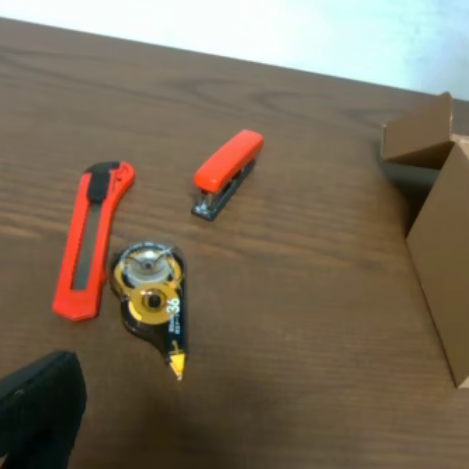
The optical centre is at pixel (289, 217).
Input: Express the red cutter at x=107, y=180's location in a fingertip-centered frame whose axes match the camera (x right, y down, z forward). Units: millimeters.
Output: (-136, -62, 247)
